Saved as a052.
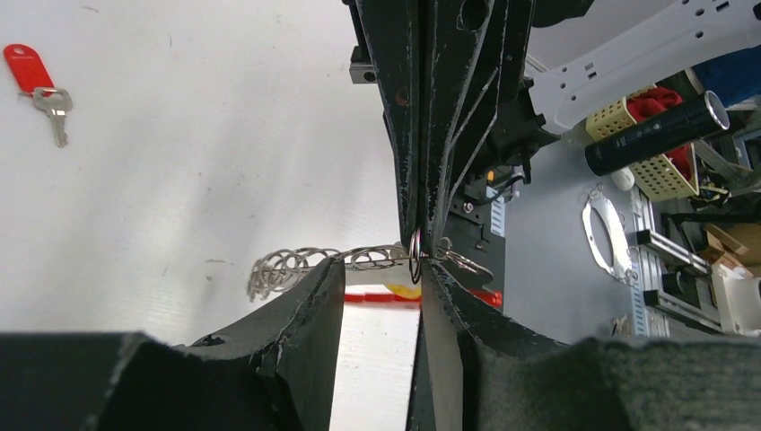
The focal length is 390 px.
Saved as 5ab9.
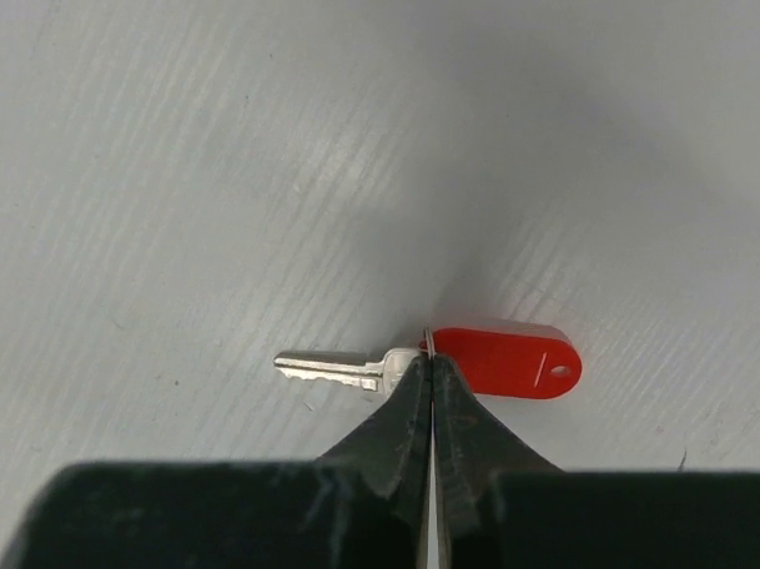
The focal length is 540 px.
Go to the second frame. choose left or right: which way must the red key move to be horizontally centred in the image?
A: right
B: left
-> B: left
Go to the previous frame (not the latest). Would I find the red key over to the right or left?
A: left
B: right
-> A: left
